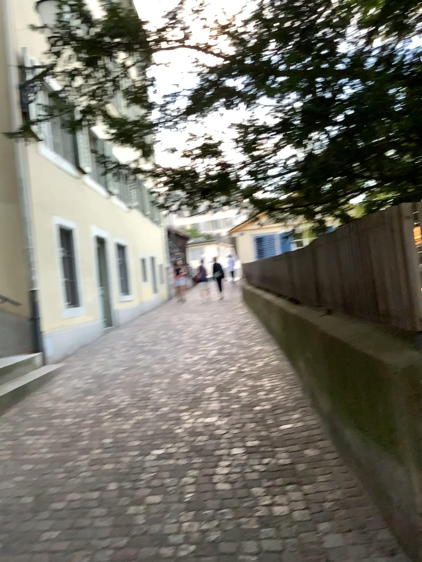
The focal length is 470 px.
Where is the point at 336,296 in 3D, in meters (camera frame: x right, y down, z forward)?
(0.86, 0.15, 3.22)

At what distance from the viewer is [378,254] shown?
2.58 metres

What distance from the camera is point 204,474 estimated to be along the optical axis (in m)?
3.15

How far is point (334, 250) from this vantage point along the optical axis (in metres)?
3.07

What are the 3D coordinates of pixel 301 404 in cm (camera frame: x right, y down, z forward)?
(82, 116, 423)

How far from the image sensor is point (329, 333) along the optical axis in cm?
301

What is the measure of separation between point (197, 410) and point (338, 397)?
72.8 inches

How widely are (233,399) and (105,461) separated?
1585 mm

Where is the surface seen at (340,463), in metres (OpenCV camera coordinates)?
(0.83, 1.20, 3.00)

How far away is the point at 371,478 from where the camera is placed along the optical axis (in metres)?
2.39

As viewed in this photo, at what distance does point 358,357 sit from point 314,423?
57.5 inches

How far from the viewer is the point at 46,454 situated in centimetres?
363

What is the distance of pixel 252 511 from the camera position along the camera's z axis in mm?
2654

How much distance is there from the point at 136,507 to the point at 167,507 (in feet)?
0.61

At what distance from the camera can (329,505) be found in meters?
2.63

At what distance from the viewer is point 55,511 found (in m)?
2.78

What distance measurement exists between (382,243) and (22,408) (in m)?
3.84
